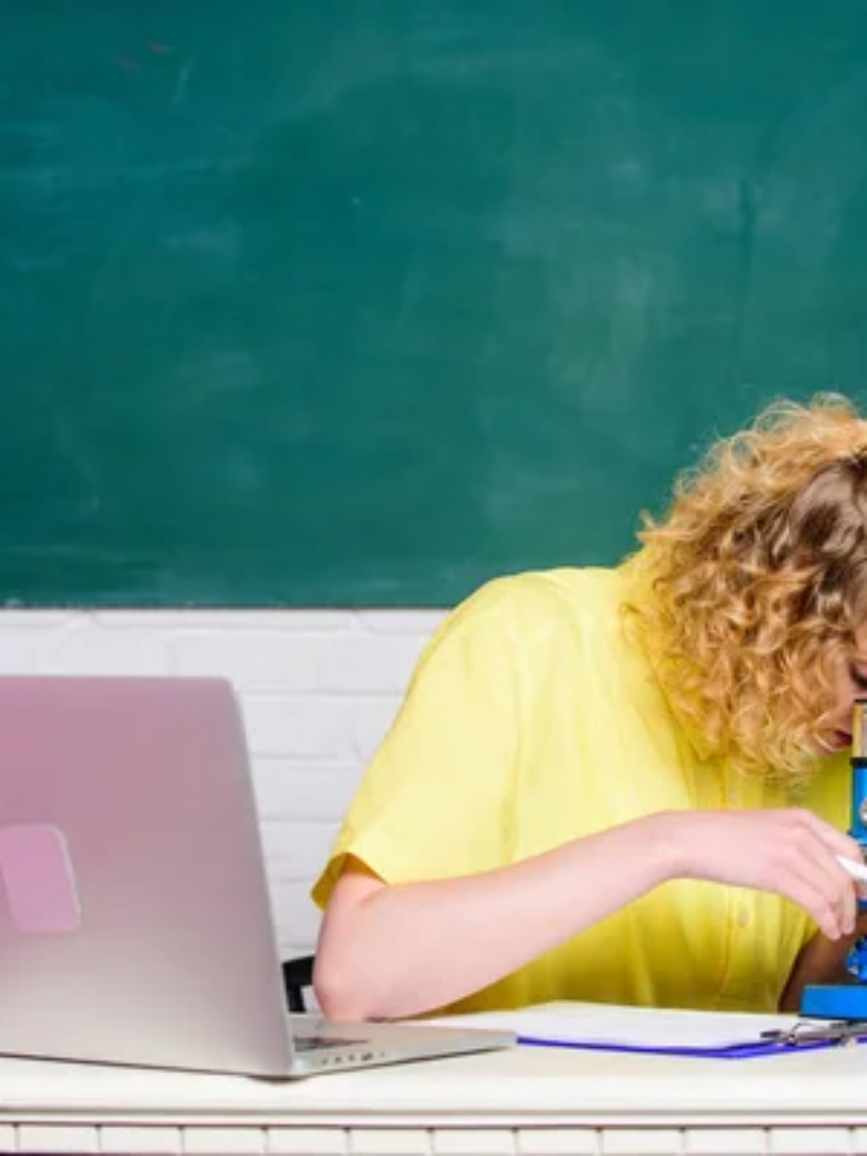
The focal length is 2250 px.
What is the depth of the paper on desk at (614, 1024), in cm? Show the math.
Endpoints: (438, 1017), (764, 1031)
Physical span: about 25.1 cm
Span in the image = sqrt((764 - 438)^2 + (1031 - 1017)^2) = 326 px
Depth = focal length * physical span / span in the image = 2250 * 25.1 / 326 = 173.2 cm
